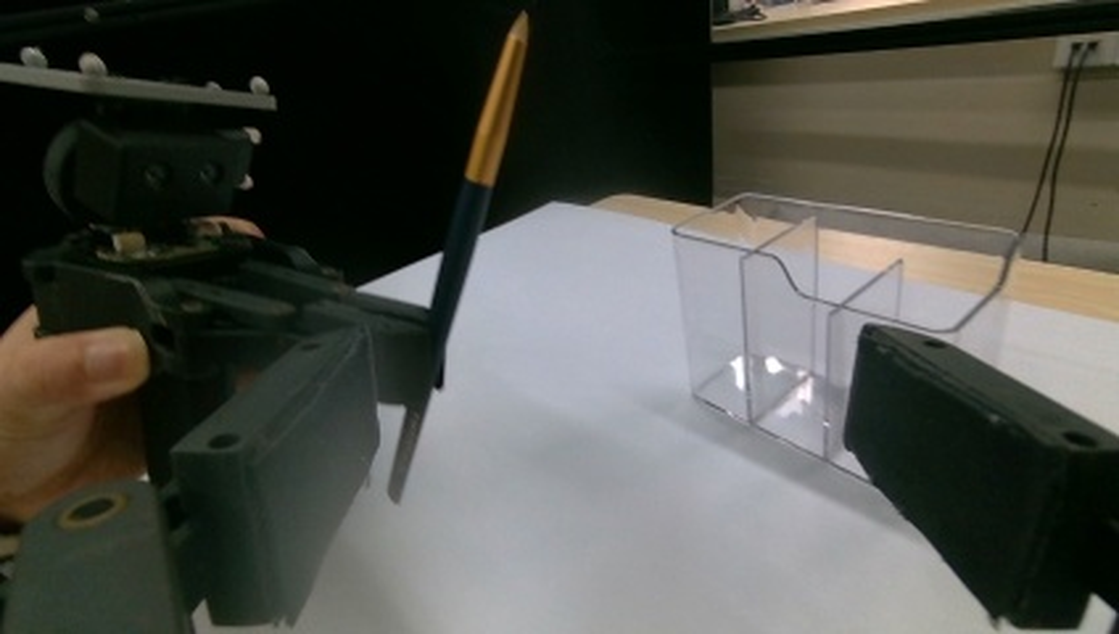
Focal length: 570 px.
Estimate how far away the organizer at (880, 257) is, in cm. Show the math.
Actual size ≈ 11.6 cm
Opposite edges: (814, 453), (850, 208)
Apparent size = √((850 − 814)² + (453 − 208)²) = 248 px
Distance = focal length × actual size ÷ apparent size = 570 × 11.6 ÷ 248 = 26.7 cm
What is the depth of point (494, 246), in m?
0.605
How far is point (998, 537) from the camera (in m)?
0.067
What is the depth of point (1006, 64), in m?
1.142
